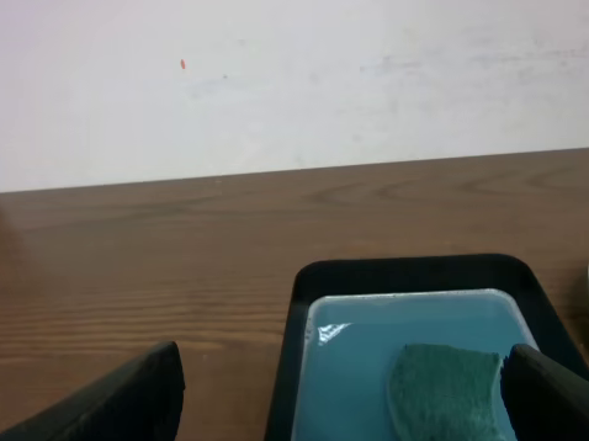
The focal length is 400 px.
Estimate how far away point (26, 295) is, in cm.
39.6
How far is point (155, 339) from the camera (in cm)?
33.2
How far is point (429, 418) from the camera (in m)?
0.228
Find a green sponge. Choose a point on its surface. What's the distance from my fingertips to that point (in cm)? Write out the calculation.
Where the fingertips would meet: at (339, 364), depth ≈ 9.5 cm
Green sponge: at (440, 388), depth ≈ 24.1 cm
Forward = object depth − fingertip depth = 24.1 − 9.5 = 14.6 cm
Right of the fingertips ≈ 5.9 cm
Down from the fingertips ≈ 6.7 cm
Total distance = √(forward² + right² + down²) = √(14.6² + 5.9² + 6.7²) = 17.1 cm
